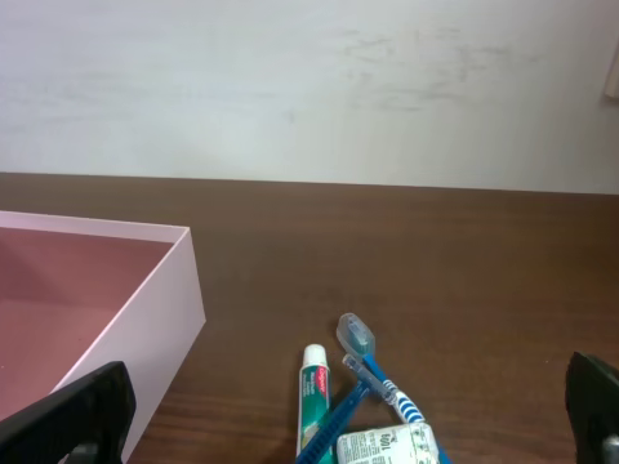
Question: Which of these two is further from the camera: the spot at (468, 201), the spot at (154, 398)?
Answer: The spot at (468, 201)

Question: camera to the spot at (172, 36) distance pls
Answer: 0.547 m

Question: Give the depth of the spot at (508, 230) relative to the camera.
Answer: 0.506 m

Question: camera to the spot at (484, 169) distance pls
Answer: 0.602 m

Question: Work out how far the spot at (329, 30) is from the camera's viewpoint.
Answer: 0.525 m

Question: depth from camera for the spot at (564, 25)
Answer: 0.496 m

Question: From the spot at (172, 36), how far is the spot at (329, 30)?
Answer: 0.204 m

